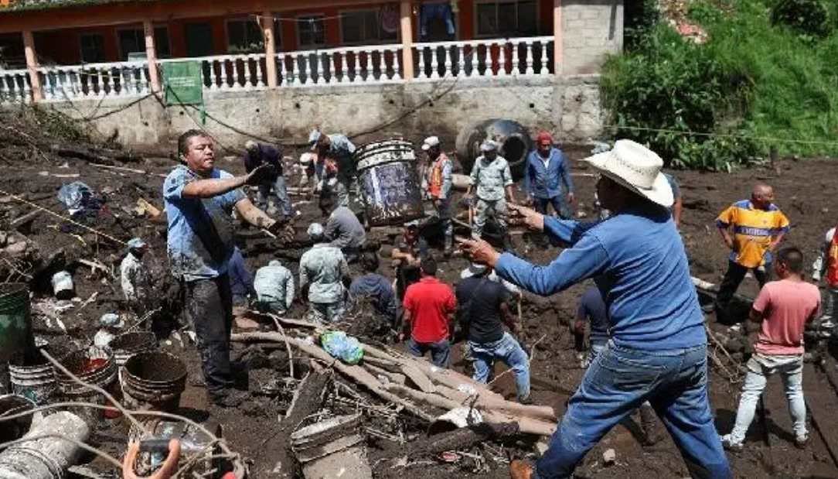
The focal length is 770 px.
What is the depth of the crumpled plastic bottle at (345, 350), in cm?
672.3
